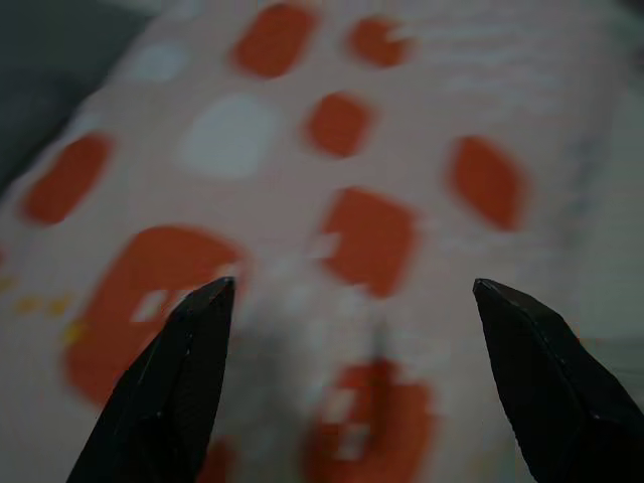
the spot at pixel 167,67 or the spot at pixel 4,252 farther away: the spot at pixel 167,67
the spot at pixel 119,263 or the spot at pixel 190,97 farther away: the spot at pixel 190,97
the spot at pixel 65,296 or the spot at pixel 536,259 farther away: the spot at pixel 536,259
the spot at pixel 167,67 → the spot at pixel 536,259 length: 25.5 cm
